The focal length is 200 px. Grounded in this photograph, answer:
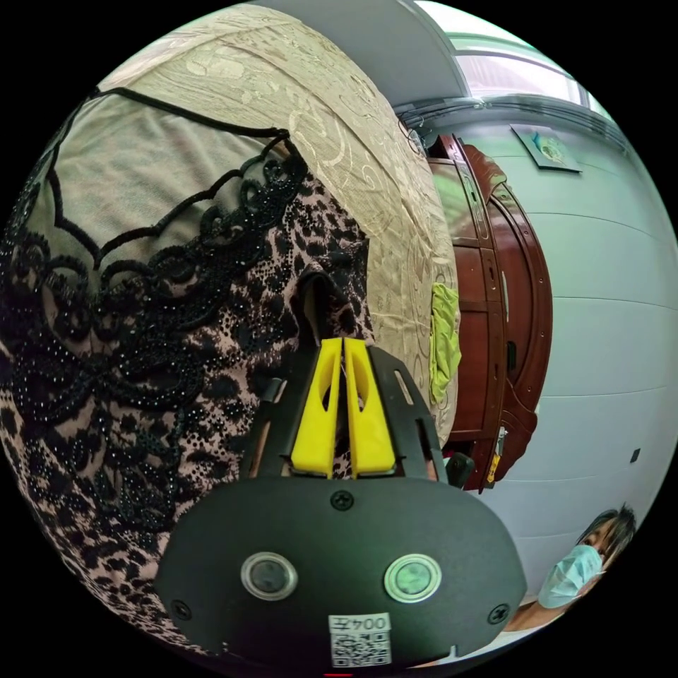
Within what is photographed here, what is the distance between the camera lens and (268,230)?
0.162 metres

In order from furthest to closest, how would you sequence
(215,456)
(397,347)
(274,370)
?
(397,347) > (274,370) > (215,456)

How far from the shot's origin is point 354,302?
0.846 feet

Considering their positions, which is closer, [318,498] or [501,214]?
[318,498]

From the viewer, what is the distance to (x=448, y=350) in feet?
2.729

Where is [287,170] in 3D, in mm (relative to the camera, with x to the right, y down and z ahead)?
(-60, -194, 167)

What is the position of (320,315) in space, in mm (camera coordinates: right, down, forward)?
(-24, -33, 220)

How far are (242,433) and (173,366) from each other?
0.260 feet

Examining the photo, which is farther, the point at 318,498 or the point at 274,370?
the point at 274,370

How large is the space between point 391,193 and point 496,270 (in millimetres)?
930

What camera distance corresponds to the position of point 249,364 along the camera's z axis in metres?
0.154

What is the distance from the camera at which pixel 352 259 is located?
9.83 inches

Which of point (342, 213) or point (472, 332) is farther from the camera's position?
point (472, 332)

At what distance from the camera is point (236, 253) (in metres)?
0.136

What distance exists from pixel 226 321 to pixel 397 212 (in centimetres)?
51.3

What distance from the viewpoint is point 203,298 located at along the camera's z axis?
0.399ft

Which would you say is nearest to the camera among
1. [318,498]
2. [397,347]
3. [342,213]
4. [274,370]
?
[318,498]

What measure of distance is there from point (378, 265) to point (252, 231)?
26.8 cm

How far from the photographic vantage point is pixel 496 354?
0.921 metres

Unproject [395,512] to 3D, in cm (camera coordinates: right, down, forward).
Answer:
(1.5, 4.6, 4.2)

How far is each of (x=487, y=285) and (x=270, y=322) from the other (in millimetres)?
1222

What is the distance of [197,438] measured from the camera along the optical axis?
0.373ft

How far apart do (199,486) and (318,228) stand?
284 mm
